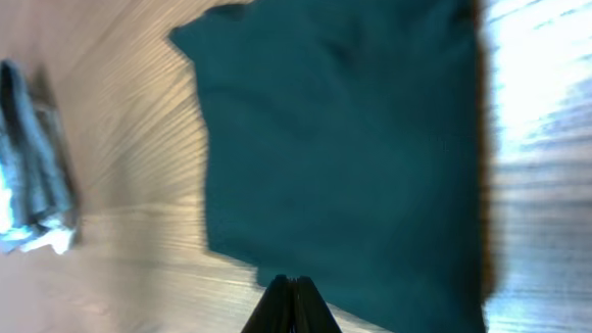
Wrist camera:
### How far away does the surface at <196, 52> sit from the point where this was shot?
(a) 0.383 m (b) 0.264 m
b

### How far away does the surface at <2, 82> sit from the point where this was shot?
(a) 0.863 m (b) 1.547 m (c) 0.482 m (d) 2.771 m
c

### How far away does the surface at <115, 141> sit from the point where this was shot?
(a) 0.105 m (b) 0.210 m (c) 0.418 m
c

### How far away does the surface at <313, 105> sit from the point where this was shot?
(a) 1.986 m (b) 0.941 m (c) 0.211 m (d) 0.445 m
c

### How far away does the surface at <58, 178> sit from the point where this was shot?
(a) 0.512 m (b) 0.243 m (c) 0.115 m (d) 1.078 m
a

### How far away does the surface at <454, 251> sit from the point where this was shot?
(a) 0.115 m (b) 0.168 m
b

